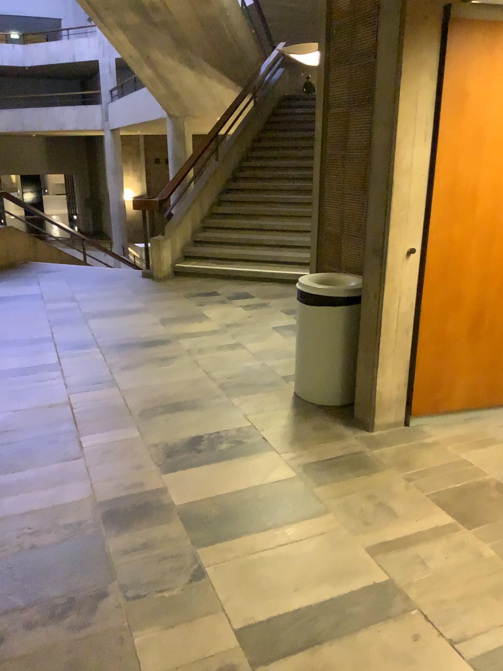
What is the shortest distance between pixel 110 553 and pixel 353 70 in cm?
298

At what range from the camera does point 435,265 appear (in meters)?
2.87

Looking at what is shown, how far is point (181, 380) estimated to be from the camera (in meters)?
3.71

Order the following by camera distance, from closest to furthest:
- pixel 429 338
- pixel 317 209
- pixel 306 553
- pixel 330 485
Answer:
pixel 306 553
pixel 330 485
pixel 429 338
pixel 317 209

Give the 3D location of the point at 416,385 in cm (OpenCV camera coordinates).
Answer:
(92, 32, 308)

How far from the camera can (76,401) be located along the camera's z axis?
11.1ft

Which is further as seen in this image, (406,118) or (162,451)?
(162,451)

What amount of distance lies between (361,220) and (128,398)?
6.06ft

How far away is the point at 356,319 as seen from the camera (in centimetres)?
313

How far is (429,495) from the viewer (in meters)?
2.47

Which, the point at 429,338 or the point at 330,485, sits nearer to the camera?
the point at 330,485

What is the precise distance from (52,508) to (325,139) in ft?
8.92

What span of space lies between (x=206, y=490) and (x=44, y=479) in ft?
2.50

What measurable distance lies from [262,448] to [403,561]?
98 cm

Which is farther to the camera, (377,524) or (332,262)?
(332,262)

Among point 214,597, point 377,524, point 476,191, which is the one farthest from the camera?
point 476,191

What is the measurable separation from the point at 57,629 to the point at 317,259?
2764mm

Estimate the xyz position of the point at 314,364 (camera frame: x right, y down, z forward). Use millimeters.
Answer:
(378, 214, 3283)

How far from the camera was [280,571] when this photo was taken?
2.01 metres

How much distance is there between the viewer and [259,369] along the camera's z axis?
154 inches

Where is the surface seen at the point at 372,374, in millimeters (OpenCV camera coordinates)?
(644, 247, 2943)

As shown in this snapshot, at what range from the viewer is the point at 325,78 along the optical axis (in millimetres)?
3537

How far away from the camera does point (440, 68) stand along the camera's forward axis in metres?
2.58
